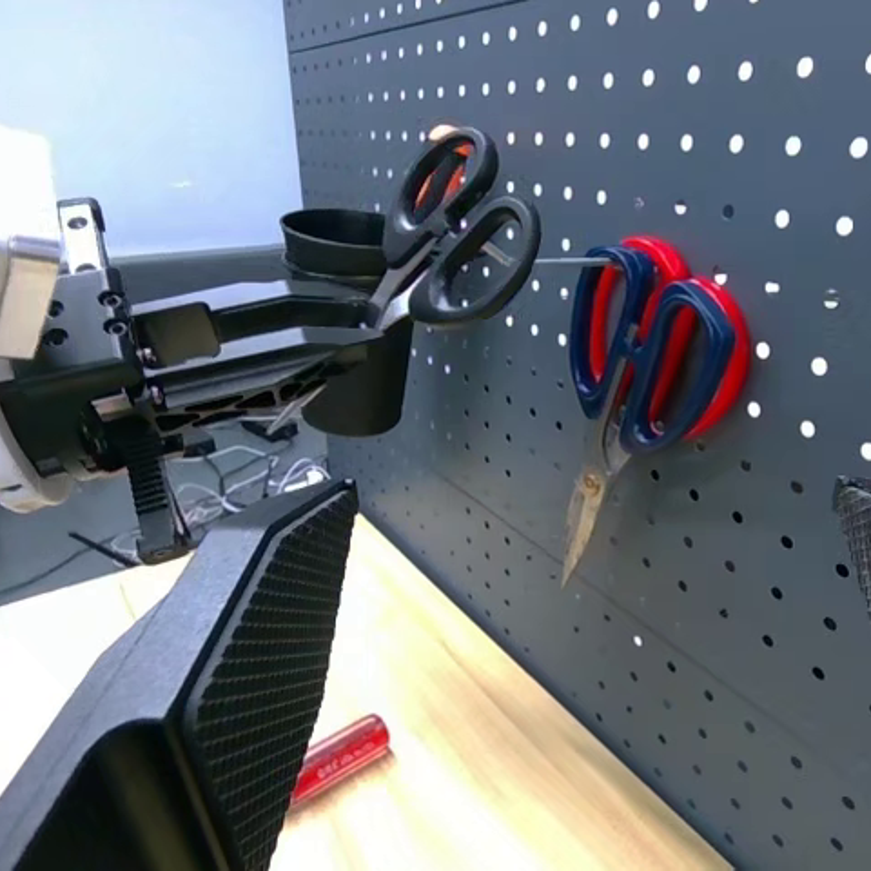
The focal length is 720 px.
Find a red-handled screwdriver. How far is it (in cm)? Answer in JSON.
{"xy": [352, 748], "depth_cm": 38.2}
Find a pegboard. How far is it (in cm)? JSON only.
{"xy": [732, 127], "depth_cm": 25.9}
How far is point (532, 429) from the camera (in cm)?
40.6
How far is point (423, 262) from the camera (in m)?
0.336
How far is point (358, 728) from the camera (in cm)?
39.1
